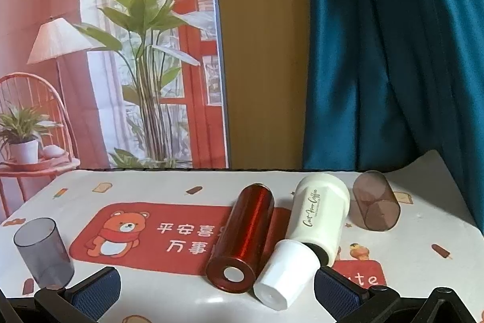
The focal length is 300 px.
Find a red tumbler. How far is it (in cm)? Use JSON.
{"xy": [232, 270], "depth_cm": 34.1}
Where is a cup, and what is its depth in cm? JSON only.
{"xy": [39, 244], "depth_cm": 32.5}
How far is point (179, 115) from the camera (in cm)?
82.1
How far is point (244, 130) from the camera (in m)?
0.78
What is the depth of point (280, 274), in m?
0.31
